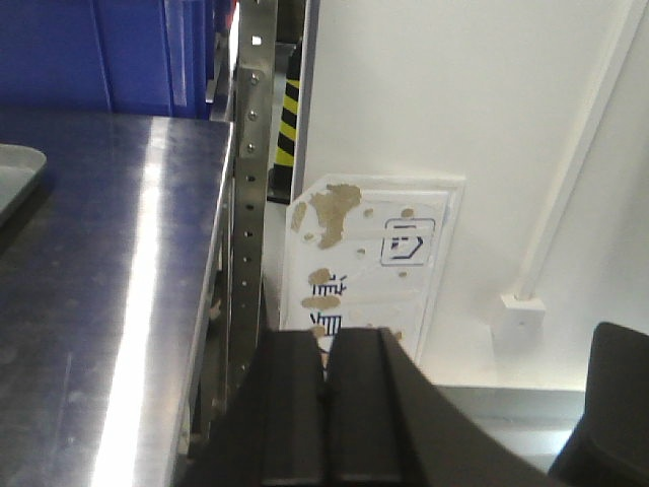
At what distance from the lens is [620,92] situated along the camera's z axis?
2.800 ft

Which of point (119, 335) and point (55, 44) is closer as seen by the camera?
point (119, 335)

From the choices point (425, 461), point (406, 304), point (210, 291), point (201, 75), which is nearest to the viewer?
point (425, 461)

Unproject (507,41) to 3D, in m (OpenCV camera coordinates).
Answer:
(0.283, -0.285, 0.797)

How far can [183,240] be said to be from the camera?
367 millimetres

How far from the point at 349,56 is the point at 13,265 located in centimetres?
59.8

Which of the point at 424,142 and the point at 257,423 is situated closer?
the point at 257,423

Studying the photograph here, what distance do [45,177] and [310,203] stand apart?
1.585ft

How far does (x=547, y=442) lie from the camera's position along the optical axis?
48.56 inches

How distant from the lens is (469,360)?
1.13m

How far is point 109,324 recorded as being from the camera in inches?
11.34

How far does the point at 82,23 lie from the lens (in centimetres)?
52.2

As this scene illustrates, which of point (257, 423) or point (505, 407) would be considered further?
point (505, 407)

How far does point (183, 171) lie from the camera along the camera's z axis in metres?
0.46

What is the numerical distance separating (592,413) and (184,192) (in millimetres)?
512

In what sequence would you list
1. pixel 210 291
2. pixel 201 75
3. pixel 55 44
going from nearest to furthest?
pixel 210 291, pixel 55 44, pixel 201 75

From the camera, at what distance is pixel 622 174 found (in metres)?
0.93

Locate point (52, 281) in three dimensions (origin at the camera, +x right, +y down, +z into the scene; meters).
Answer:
(-0.170, 0.036, 0.313)

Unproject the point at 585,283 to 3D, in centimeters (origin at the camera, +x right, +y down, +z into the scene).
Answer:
(53.5, 12.6, 105.1)

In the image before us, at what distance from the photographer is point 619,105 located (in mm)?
865

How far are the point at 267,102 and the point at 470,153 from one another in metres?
0.38

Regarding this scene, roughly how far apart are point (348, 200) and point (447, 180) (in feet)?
0.60

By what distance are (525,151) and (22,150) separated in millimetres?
769
